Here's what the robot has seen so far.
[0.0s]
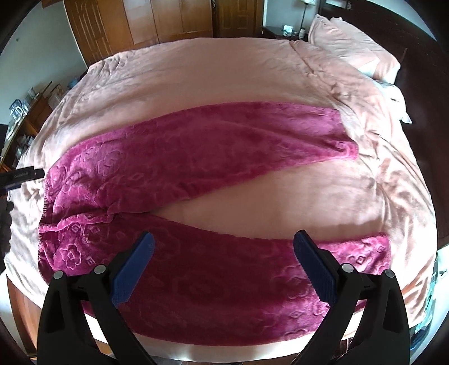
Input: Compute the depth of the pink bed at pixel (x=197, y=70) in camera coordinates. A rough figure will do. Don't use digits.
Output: Sixty-four centimetres.
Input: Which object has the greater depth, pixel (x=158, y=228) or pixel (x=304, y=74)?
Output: Pixel (x=304, y=74).
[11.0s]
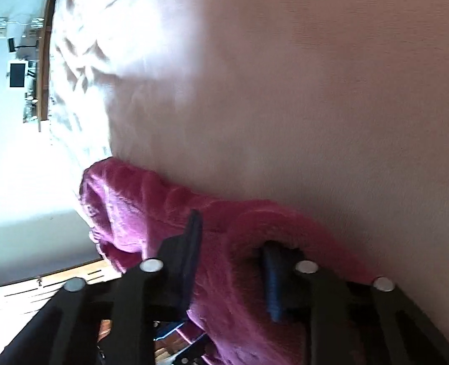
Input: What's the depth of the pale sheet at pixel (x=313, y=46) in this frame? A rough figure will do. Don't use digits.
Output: Eleven centimetres.
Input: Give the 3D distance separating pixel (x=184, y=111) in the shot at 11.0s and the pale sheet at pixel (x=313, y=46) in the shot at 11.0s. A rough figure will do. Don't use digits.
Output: Twelve centimetres.
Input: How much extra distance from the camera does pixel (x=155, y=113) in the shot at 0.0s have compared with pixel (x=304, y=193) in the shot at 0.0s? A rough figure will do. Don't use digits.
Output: Nine centimetres.
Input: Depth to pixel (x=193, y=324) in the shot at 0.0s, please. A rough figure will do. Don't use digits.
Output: Twenty-two centimetres.
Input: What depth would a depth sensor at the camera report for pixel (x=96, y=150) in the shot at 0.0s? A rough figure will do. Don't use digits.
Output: Thirty-seven centimetres.
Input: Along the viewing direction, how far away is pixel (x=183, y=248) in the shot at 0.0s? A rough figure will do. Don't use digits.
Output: Twenty-eight centimetres.
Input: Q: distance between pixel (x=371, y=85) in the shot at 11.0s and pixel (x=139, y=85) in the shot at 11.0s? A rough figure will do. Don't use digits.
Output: Twenty-two centimetres.
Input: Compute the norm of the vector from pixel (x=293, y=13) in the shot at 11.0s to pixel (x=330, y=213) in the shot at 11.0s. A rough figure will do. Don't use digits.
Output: Eleven centimetres.
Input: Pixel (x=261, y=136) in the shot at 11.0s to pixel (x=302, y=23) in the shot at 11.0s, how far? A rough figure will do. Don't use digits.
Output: Seven centimetres.
